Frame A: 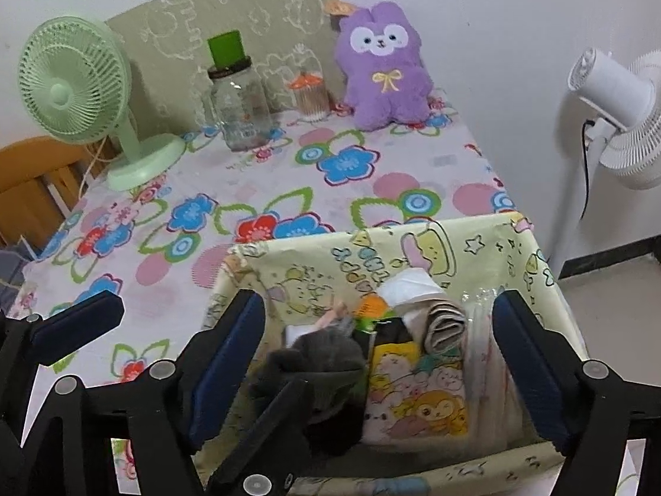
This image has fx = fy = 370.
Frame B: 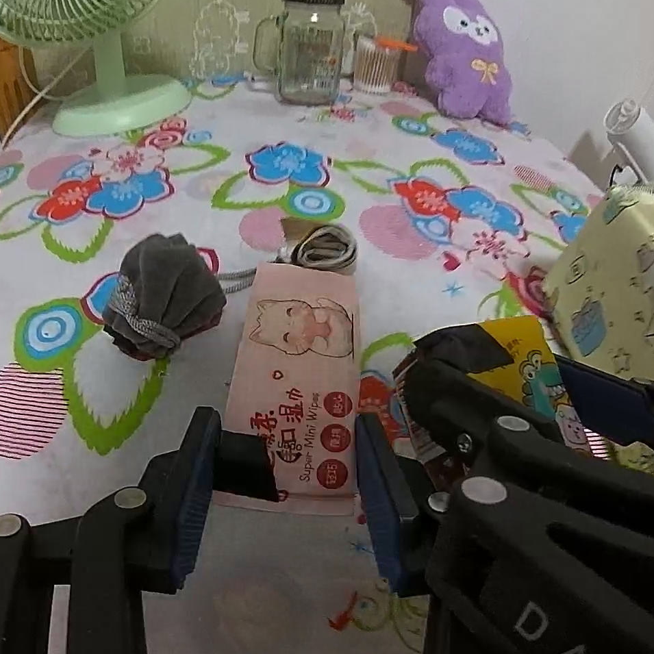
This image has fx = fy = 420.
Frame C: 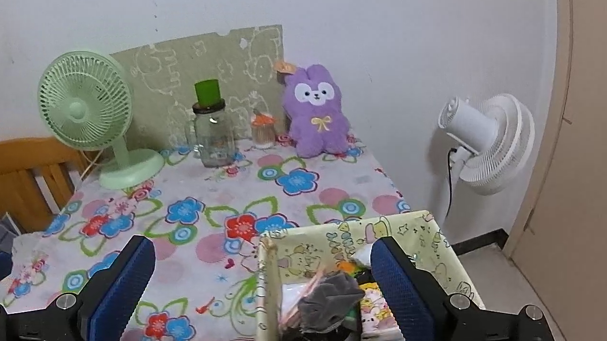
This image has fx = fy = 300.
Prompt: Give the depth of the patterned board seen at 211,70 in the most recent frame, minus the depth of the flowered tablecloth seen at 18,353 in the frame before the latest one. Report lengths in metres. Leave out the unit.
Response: 0.49

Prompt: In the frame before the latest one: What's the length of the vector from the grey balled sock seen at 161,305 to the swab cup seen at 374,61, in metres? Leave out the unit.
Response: 0.47

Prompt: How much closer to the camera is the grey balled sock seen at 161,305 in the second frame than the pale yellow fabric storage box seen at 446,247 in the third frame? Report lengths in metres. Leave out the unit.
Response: 0.06

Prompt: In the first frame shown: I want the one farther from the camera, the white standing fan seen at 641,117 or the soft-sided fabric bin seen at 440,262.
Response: white standing fan

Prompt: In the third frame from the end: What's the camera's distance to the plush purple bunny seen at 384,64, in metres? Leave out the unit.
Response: 0.52

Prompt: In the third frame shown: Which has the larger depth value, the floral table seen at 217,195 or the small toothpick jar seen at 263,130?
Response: small toothpick jar

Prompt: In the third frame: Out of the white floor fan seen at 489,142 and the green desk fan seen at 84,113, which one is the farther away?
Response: white floor fan

